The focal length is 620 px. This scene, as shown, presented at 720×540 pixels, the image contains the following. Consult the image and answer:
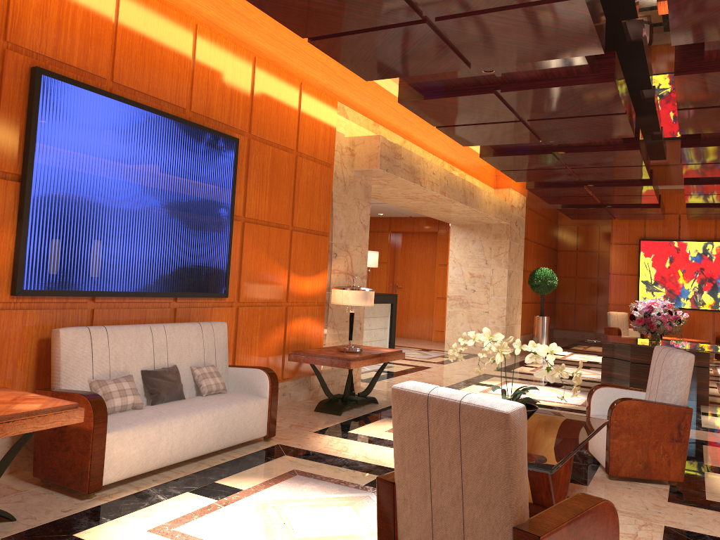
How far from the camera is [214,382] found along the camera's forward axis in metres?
4.83

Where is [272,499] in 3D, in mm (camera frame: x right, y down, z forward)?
(-528, 1535, 3758)

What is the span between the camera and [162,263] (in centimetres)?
491

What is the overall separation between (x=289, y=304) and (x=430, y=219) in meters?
9.14

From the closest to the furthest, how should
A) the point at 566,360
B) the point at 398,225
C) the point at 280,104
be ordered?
the point at 280,104 → the point at 566,360 → the point at 398,225

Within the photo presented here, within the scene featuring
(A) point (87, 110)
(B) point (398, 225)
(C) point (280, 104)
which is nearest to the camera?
(A) point (87, 110)

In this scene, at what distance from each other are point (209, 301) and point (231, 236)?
619 mm

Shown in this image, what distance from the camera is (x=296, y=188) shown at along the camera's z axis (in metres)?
6.62

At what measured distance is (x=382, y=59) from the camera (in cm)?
542

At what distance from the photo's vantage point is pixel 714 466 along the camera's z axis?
201 inches

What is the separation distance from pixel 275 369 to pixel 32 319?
277 cm

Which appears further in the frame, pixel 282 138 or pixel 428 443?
pixel 282 138

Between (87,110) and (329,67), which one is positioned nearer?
(87,110)

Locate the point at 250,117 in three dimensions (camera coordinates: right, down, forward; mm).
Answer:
(-1044, -1215, 5948)

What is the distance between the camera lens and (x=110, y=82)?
4525mm

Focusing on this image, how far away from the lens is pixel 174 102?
16.6 feet

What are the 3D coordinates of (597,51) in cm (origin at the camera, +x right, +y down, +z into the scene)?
(189, -154, 497)

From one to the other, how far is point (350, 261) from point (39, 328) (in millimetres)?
4229

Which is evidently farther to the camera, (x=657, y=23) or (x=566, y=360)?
(x=566, y=360)

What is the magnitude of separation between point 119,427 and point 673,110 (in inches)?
346

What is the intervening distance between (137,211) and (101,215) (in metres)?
0.32

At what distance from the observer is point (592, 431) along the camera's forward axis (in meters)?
3.89

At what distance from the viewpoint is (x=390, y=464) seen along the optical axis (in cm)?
463
